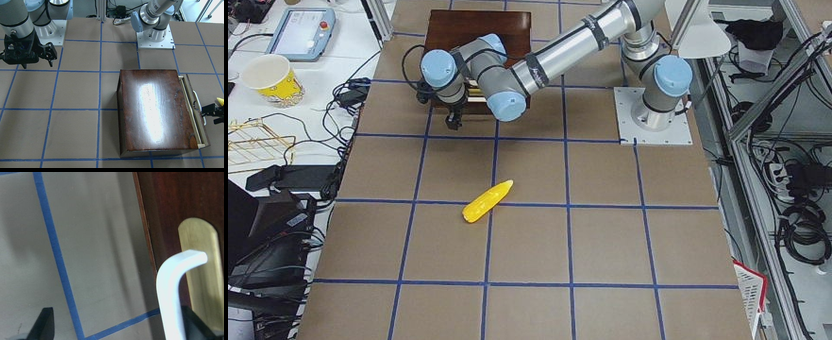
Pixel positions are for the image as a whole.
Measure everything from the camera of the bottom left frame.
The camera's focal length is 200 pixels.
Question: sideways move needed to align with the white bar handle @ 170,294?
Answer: Right: 0.035 metres

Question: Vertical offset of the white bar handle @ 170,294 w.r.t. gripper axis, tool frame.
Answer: Up: 0.024 metres

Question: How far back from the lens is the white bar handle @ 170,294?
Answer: 0.133 metres

